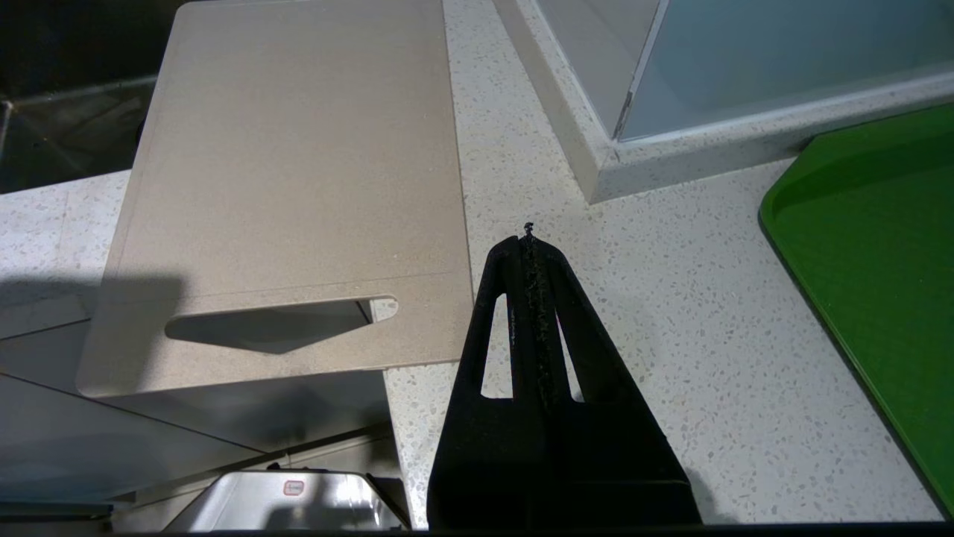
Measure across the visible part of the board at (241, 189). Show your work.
Real size ≈ 26.2 cm
Endpoints: (123, 202), (459, 168)
Size in pixels = √((459 − 123)² + (202 − 168)²) = 338 px
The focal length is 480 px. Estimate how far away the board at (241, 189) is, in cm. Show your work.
Distance = focal length × real size / size in pixels = 480 × 26.2 / 338 = 37.2 cm
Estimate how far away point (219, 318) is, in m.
0.31
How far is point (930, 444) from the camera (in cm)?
25.9
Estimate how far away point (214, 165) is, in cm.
38.3
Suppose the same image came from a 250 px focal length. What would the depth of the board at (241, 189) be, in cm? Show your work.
Distance = focal length × real size / size in pixels = 250 × 26.2 / 338 = 19.4 cm
